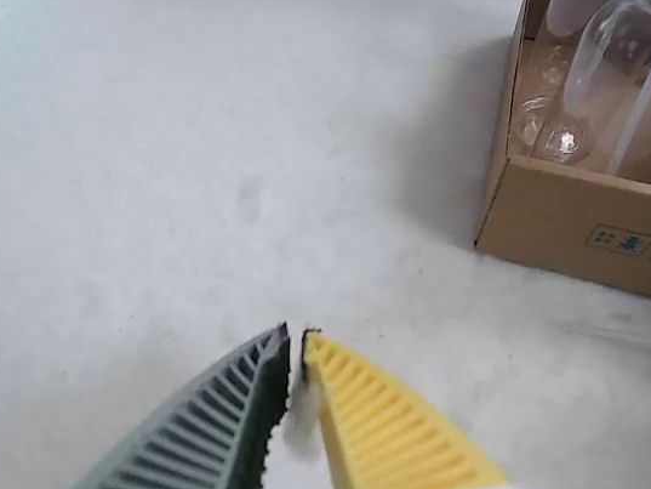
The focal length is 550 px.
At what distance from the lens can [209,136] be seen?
0.859 feet

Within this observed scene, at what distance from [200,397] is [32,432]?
4.68 inches

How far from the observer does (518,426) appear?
181 mm

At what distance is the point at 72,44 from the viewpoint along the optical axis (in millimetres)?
306

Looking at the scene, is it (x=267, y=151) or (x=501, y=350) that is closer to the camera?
(x=501, y=350)

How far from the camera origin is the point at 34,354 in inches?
8.03

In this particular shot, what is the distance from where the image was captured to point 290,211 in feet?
0.768

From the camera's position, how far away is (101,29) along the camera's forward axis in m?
0.312

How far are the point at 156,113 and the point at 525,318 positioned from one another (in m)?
0.195

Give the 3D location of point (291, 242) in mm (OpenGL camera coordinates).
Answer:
(-14, 1, -225)

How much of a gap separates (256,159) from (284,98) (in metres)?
0.042

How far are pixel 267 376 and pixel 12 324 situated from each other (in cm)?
14.4

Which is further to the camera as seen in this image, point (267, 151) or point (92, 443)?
point (267, 151)

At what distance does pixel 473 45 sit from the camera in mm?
290

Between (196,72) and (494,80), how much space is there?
154 mm

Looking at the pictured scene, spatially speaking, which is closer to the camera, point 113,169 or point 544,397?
point 544,397

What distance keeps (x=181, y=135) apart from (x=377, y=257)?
116mm

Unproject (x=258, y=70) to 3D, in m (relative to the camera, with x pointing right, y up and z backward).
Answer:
(-0.035, 0.091, -0.287)

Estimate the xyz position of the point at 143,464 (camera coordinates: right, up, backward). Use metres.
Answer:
(-0.028, -0.034, -0.086)

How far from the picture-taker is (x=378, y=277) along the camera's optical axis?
8.43 inches

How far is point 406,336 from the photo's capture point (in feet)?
0.656
